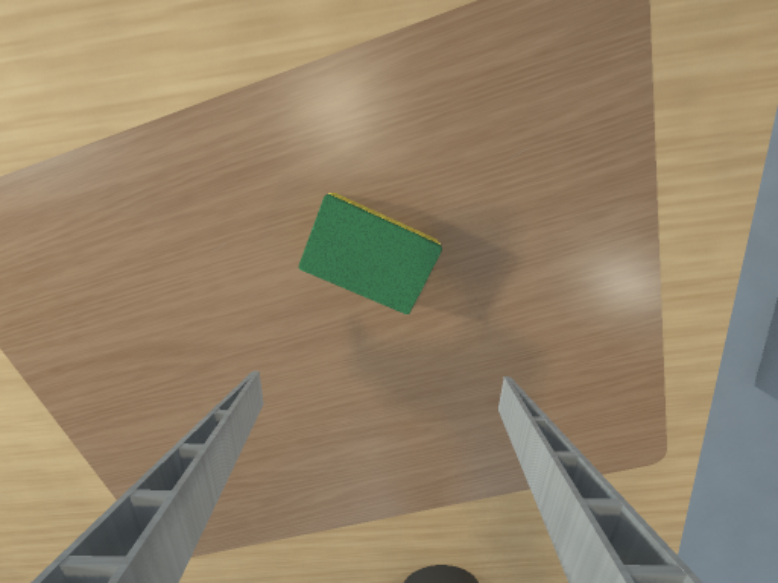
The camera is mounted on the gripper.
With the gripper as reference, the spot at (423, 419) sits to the right.
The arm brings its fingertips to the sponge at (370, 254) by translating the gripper 0 in to the left, 1 in up and 4 in forward.
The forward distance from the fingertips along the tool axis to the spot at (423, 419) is 5 in.
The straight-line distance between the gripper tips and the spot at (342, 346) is 6 in.
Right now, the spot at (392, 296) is 4 in from the gripper tips.
